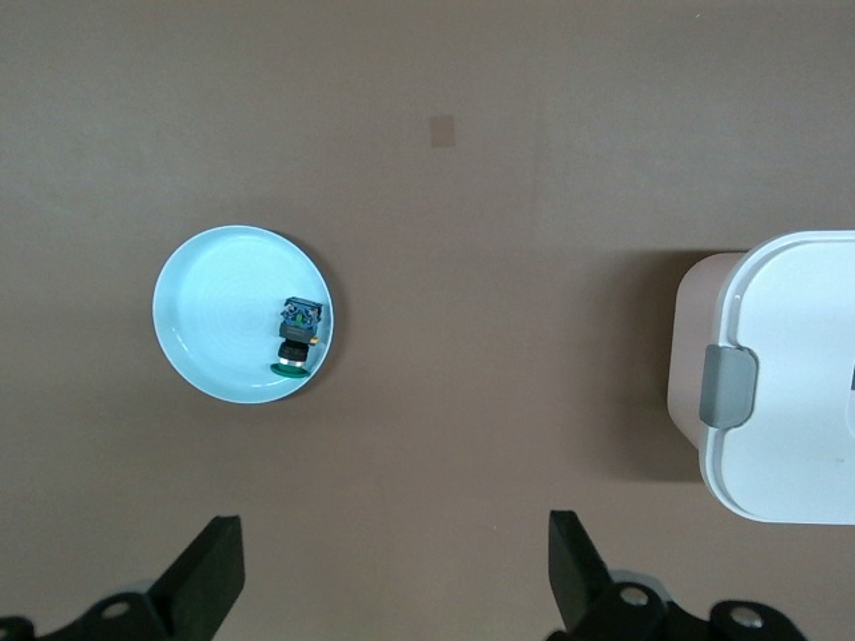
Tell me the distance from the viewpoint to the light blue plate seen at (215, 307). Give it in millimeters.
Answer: about 543 mm
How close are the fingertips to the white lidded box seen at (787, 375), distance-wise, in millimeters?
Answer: about 359 mm
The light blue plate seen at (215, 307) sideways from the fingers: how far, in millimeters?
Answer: left 217 mm
